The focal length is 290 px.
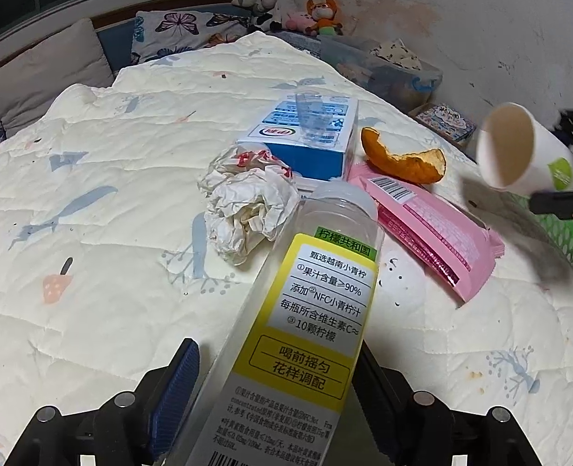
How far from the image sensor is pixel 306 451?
2.32 inches

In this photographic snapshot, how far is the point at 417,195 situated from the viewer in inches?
7.31

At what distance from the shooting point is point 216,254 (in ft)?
0.532

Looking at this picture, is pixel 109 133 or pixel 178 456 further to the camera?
pixel 109 133

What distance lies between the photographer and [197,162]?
0.219 m

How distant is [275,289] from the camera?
0.092 metres

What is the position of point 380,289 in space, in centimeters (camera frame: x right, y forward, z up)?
(5.4, 15.6, -3.1)

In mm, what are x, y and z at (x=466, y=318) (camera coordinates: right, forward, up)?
(114, 149, -49)

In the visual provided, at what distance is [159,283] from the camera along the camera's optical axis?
14.6 cm

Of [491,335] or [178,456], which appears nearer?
[178,456]

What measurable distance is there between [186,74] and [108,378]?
0.390 meters

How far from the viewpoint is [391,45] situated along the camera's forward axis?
0.863 m

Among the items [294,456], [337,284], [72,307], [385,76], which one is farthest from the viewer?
[385,76]

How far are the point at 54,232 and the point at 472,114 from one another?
1.223m

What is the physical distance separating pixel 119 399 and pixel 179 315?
7.3 cm

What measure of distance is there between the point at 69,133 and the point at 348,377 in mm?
367

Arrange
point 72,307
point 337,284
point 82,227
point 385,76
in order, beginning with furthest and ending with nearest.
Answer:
point 385,76 → point 82,227 → point 72,307 → point 337,284

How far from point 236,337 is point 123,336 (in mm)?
84

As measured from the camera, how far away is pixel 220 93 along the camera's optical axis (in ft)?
1.029

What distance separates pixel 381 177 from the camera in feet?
0.647

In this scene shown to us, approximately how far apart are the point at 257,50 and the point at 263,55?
32mm

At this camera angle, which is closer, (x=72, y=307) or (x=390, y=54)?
(x=72, y=307)

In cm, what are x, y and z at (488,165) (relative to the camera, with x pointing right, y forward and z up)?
(15.5, 17.8, 5.7)
